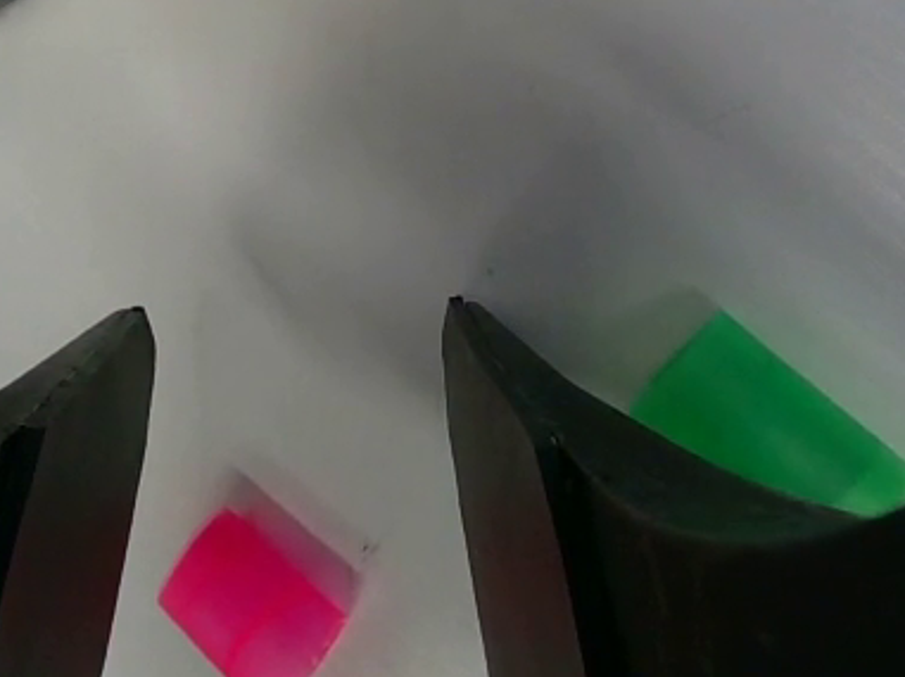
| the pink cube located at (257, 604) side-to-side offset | left: 0.3 in |
